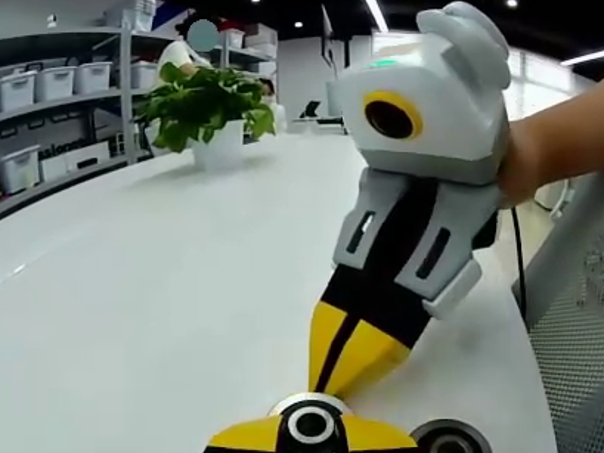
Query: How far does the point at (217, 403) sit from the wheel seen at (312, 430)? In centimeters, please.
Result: 5.7 cm.
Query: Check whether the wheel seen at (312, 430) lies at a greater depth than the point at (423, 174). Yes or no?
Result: No.
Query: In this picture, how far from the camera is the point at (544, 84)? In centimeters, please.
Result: 413.3 cm.
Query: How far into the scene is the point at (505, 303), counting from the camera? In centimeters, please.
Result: 21.9 cm.
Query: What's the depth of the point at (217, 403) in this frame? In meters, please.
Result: 0.144 m.
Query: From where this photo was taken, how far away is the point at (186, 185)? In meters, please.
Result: 0.645 m.
